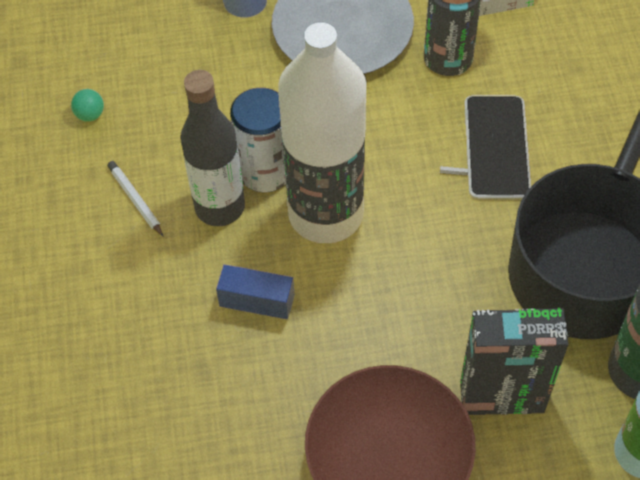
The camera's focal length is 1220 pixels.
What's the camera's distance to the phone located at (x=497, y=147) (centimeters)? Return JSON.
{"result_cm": 145}
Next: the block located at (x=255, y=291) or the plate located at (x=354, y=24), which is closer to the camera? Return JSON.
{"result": "block"}
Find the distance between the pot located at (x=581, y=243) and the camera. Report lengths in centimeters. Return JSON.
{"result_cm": 139}
